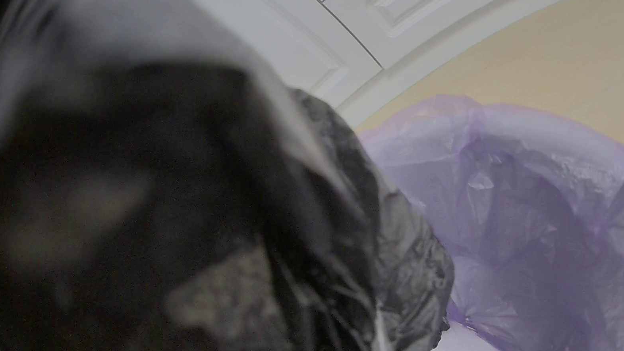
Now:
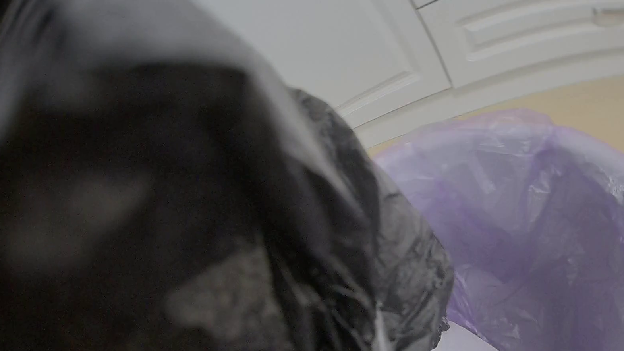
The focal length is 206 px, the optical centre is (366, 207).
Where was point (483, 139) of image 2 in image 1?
[398, 149]
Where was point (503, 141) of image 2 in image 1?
[420, 145]
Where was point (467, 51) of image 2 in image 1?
[386, 28]
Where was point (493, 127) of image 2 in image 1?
[404, 131]
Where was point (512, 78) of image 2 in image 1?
[441, 41]
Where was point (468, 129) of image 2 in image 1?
[378, 141]
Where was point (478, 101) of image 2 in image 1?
[414, 75]
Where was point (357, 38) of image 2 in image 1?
[271, 52]
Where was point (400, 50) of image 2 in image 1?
[318, 50]
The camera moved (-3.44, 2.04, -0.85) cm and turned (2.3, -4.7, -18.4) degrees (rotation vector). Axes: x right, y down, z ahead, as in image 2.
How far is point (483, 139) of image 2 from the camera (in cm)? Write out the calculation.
Match in image 1: (398, 149)
Lens distortion: too large to triangulate
Depth by eye ≈ 9.8 cm
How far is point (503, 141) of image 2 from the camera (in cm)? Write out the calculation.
Match in image 1: (420, 145)
Lens distortion: too large to triangulate
Depth by eye ≈ 9.2 cm
